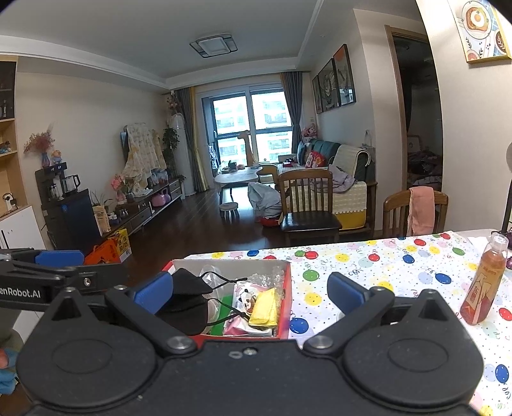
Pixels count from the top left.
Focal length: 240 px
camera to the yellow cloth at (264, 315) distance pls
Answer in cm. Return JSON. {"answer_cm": 34.1}
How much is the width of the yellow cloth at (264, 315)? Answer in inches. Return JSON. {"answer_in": 1.4}
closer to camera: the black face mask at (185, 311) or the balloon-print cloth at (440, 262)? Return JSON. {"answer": "black face mask"}
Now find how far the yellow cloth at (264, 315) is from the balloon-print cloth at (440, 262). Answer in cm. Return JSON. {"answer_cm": 53.0}
